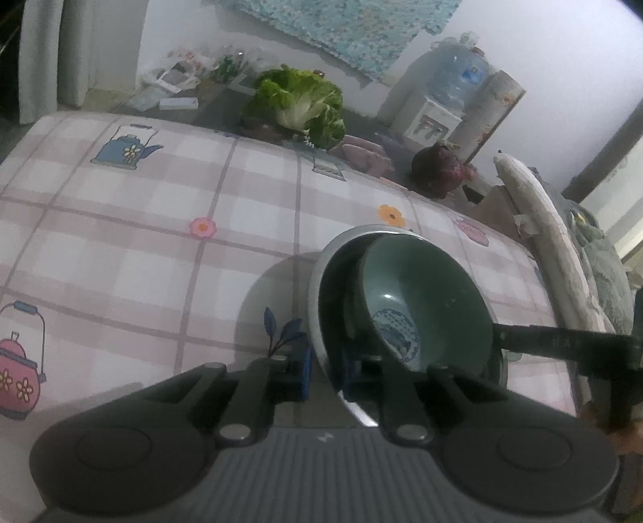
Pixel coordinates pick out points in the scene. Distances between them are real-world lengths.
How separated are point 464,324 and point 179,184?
26.1 cm

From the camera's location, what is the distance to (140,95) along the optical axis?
1041mm

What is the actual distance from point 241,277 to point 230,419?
154mm

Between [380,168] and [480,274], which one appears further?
[380,168]

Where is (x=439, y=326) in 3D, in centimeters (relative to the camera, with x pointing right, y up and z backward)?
(8.8, -4.0, -21.7)

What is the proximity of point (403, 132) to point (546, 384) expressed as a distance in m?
1.729

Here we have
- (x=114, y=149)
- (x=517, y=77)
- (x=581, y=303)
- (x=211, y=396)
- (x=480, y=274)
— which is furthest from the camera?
(x=517, y=77)

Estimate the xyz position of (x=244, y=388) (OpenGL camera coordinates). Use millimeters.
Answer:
(-23, -32, -79)

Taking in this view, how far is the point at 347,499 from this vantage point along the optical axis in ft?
0.134

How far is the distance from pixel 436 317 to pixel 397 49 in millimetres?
1857

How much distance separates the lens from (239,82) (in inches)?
19.70

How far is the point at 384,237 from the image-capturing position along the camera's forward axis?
204 mm

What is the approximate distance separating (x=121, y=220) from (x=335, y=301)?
6.83 inches

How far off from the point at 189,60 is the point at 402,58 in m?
1.250

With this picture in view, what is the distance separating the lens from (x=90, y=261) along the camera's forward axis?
163 millimetres

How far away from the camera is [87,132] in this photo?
0.711 ft

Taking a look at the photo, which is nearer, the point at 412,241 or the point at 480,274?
the point at 412,241

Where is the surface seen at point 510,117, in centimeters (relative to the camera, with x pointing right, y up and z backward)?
(127.6, 108.2, -156.4)

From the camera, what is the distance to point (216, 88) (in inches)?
50.79

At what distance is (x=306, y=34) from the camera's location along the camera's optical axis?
1.337 metres

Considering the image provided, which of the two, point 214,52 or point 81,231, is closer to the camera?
point 81,231

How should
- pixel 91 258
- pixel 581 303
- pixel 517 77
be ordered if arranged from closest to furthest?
pixel 91 258 < pixel 581 303 < pixel 517 77

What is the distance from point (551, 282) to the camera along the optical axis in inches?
18.38
